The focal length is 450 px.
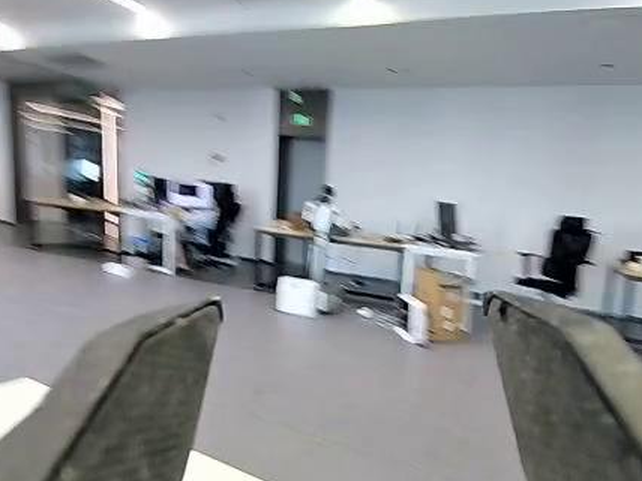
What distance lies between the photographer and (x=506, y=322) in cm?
8.5

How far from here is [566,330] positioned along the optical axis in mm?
65

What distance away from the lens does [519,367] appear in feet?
0.256

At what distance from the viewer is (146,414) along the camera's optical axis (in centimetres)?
6.9

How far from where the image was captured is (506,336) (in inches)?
3.34

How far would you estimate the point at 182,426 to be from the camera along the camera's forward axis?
0.079 meters

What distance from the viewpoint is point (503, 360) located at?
0.087 m

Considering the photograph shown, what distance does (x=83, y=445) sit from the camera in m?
0.059

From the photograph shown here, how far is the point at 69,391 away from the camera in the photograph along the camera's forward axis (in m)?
0.068

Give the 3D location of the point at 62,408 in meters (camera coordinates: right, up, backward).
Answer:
(-0.035, -0.023, -0.065)

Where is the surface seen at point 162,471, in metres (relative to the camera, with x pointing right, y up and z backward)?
(-0.024, -0.036, -0.072)
